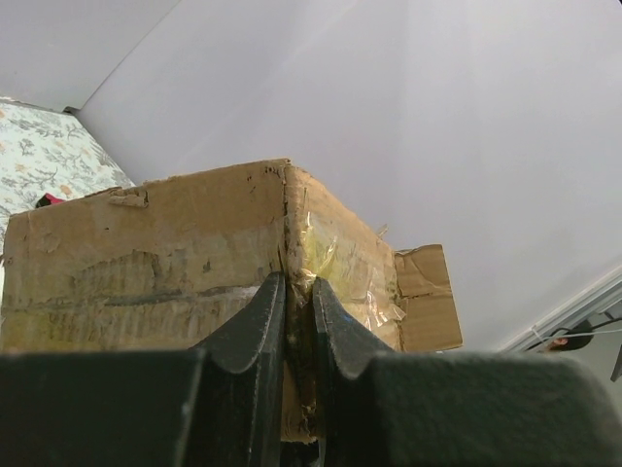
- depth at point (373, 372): 38 mm
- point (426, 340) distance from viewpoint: 300 mm
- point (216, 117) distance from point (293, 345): 780 mm
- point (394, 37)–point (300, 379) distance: 792 mm
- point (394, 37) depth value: 754 mm
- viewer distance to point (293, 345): 126 mm
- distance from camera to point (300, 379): 124 mm
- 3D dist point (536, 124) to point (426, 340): 655 mm
